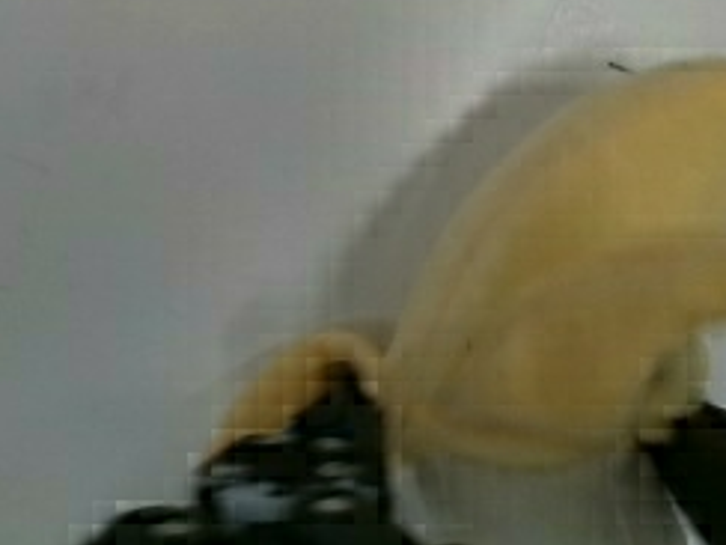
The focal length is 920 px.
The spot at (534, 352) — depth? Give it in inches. 5.8 in
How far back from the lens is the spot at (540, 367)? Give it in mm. 146 mm
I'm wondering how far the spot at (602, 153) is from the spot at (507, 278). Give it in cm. 2.4 cm
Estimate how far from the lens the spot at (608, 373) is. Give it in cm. 14.5 cm
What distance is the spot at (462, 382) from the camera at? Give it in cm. 14.8 cm
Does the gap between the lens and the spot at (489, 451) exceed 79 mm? yes
